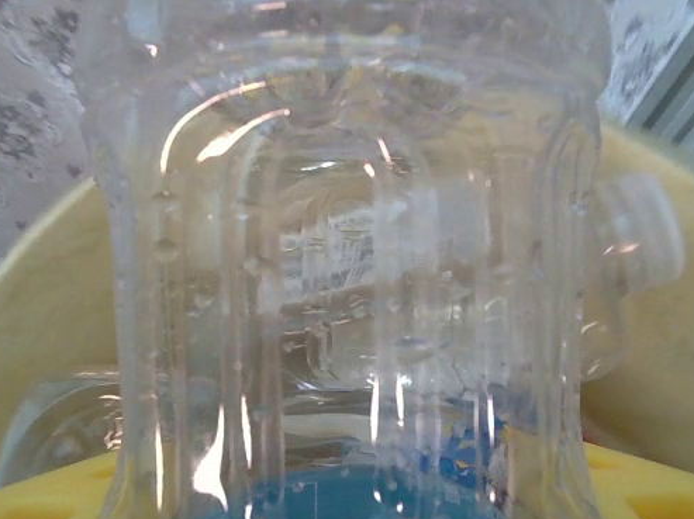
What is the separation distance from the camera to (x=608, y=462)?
7.9cm

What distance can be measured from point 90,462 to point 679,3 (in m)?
0.361

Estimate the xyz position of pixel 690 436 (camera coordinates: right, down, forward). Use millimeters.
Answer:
(135, 70, 216)

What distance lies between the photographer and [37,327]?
16.0cm

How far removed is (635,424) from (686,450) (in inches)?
0.87

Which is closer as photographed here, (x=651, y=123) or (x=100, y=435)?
(x=100, y=435)

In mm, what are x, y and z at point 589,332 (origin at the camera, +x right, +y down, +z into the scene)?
(81, 25, 185)

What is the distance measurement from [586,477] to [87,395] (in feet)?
0.397

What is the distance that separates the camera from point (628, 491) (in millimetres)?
71

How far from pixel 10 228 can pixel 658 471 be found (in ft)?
1.564

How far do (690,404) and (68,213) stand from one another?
0.236 meters

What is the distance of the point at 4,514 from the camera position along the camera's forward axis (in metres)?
0.069

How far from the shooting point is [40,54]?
304 mm

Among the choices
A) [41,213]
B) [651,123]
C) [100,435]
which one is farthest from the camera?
[41,213]

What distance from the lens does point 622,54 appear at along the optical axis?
331mm

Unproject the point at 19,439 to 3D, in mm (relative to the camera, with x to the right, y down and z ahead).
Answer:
(-82, 45, 136)

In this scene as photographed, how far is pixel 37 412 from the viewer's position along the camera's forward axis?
13.9 centimetres

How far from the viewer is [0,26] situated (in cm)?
28.8

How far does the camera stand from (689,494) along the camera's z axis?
0.230 feet

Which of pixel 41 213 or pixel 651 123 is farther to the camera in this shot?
pixel 41 213

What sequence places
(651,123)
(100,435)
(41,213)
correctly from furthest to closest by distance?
1. (41,213)
2. (651,123)
3. (100,435)

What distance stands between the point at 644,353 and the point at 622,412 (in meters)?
0.030
